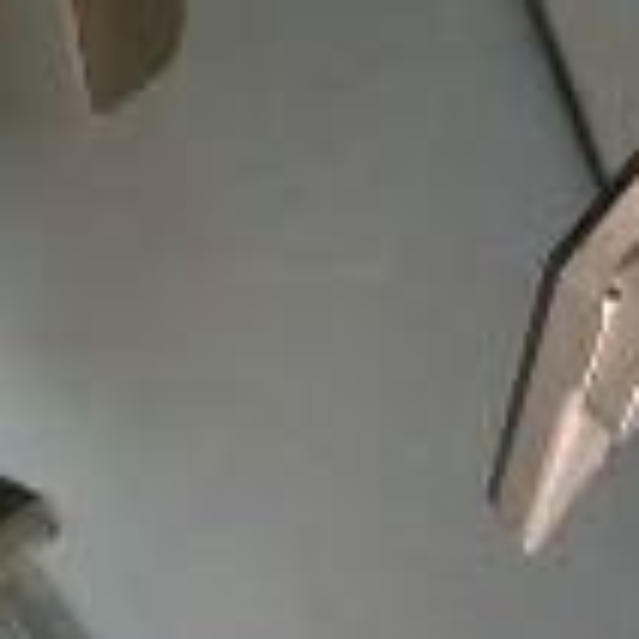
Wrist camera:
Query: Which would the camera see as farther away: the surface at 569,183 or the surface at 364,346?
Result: surface at 569,183
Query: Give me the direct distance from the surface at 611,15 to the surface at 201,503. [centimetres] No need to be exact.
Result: 18
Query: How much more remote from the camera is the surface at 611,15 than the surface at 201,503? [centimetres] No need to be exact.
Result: 6
